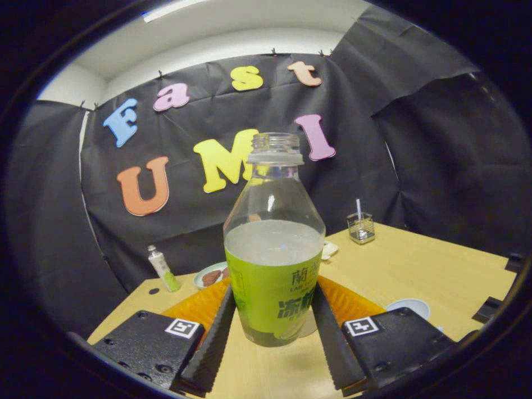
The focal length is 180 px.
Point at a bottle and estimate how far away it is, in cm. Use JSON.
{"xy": [273, 229], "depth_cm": 9.3}
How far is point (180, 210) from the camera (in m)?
0.740
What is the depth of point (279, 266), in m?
0.088
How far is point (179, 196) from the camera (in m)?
0.741
